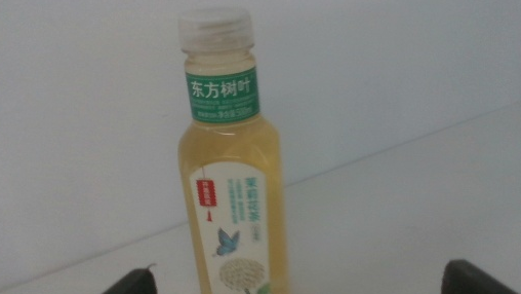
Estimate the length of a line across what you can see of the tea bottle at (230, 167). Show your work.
Real size ≈ 5.8 cm
Opposite edges: (180, 172), (280, 163)
Size in the image = √((280 - 180)² + (172 - 163)²) = 100 px
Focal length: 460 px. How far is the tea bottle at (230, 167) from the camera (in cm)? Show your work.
Depth = focal length × real size / size in the image = 460 × 5.8 / 100 = 26.7 cm
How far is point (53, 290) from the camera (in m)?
0.38
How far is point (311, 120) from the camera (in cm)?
50.6
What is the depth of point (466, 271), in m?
0.11
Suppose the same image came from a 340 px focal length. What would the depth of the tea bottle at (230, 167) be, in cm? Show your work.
Depth = focal length × real size / size in the image = 340 × 5.8 / 100 = 19.7 cm
